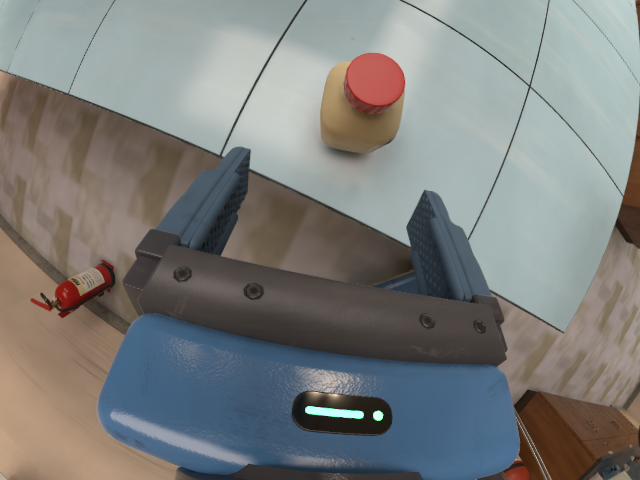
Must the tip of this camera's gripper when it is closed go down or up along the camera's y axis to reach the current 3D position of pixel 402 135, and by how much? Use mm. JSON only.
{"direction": "up", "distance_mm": 97}

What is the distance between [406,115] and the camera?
0.303 m

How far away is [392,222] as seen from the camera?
0.331 metres

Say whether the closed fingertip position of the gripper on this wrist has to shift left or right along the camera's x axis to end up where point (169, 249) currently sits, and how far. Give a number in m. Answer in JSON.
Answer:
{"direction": "left", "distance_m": 0.047}

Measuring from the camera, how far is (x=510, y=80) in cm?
28.6

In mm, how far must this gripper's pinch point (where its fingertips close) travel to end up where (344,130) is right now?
82

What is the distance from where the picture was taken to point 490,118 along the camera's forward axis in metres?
0.300

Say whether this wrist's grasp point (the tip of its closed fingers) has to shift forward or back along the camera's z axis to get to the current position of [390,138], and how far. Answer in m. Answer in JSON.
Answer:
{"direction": "forward", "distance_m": 0.063}

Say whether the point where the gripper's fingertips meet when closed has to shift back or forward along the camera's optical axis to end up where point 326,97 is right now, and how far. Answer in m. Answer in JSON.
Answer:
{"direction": "forward", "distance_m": 0.051}

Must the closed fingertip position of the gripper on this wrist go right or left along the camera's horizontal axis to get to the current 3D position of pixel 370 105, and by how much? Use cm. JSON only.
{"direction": "right", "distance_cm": 2.4}

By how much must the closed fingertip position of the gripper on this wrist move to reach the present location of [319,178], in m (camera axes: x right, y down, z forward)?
(-0.009, -0.044, 0.170)

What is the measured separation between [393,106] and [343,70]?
0.048 m

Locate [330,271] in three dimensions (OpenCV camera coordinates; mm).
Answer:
(47, 141, 1247)

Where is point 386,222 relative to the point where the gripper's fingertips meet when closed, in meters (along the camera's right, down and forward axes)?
(0.072, 0.007, 0.180)

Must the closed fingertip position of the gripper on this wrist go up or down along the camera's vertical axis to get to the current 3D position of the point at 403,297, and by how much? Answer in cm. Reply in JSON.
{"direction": "down", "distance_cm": 4.3}

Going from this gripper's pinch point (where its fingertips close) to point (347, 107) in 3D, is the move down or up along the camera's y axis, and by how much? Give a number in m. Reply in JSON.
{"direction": "up", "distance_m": 0.070}

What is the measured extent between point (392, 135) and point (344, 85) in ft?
0.197

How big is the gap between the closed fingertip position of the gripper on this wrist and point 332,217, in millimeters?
1048

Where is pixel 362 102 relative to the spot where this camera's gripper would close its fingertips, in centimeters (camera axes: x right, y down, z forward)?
(1.9, -5.8, 0.9)

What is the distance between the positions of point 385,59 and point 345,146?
0.408ft
